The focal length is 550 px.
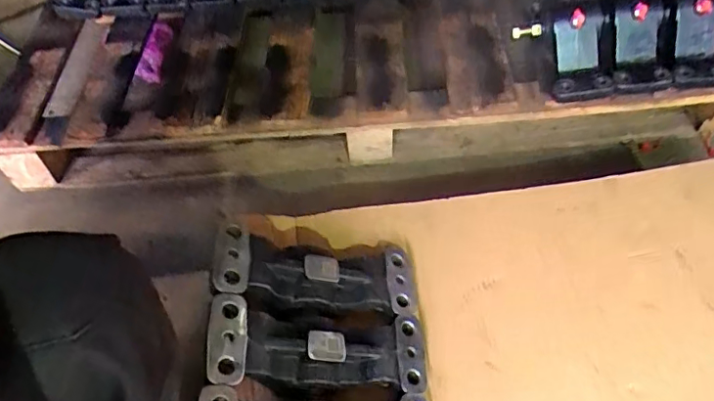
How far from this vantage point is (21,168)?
2.988 ft

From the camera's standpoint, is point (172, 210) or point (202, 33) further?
point (202, 33)

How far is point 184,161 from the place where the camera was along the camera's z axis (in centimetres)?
99.4

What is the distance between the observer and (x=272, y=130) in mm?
876

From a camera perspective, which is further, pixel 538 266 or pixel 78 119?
pixel 78 119

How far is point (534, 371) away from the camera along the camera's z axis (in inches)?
23.24

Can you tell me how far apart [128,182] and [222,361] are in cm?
58.8

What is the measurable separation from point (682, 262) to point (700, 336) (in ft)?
0.286

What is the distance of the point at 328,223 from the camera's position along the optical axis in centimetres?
71.8

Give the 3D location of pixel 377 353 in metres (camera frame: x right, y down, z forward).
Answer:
(0.021, 0.157, 0.565)

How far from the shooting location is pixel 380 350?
0.568 meters

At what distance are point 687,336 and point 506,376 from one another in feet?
0.650

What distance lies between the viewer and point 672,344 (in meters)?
0.587

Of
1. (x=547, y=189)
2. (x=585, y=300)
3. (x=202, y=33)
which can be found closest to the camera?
(x=585, y=300)

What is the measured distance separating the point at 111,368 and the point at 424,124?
25.33 inches

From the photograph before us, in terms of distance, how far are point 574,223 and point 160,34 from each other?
93.1 centimetres

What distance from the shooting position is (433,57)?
122.1 cm

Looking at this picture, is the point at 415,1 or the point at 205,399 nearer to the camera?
the point at 205,399

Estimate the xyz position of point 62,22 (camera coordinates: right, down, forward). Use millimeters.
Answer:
(-582, -352, 1085)

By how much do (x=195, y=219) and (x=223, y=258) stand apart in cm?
44.0

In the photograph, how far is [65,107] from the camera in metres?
1.083

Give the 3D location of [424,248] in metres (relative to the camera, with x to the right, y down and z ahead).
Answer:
(0.085, 0.061, 0.689)

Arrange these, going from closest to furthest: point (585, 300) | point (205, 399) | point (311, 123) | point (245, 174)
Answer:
1. point (205, 399)
2. point (585, 300)
3. point (311, 123)
4. point (245, 174)
